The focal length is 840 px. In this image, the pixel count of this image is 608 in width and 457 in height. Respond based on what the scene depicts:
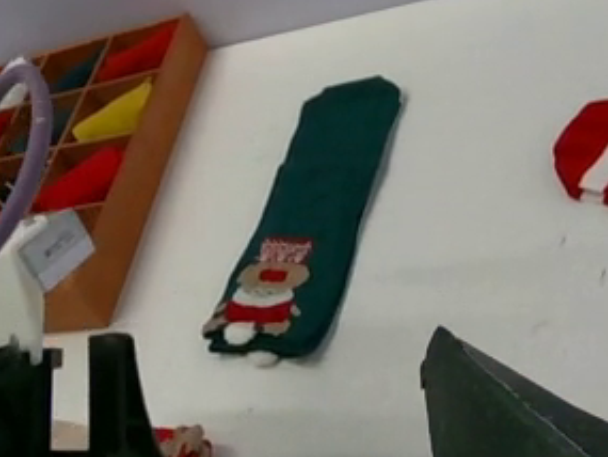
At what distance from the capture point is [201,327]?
57.0cm

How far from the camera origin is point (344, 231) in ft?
1.964

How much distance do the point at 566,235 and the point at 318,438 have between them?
19.7 centimetres

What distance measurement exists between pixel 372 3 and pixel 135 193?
0.283 m

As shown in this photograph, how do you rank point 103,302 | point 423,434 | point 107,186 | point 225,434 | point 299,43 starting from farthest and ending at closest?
point 299,43, point 107,186, point 103,302, point 225,434, point 423,434

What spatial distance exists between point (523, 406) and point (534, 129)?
1.727ft

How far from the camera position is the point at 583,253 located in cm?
52.3

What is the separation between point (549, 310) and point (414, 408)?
9.7 centimetres

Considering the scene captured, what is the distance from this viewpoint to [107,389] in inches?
13.92

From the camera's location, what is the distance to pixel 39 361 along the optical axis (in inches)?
14.04

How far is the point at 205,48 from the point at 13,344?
1.784ft

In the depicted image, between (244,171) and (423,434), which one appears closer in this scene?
(423,434)

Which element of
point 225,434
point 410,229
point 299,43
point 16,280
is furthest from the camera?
point 299,43

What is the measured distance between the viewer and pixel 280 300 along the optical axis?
0.569 metres

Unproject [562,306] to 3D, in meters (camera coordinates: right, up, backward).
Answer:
(0.148, -0.045, -0.502)

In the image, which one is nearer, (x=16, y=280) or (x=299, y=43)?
(x=16, y=280)

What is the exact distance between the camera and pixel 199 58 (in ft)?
2.725

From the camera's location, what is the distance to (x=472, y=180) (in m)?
0.597

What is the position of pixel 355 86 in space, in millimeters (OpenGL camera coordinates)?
(40, 115, -696)

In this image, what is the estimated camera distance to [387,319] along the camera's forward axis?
542 mm

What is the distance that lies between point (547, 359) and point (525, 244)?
8.8 centimetres

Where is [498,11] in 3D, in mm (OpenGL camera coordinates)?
(158, 178, -716)

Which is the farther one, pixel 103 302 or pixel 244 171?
pixel 244 171
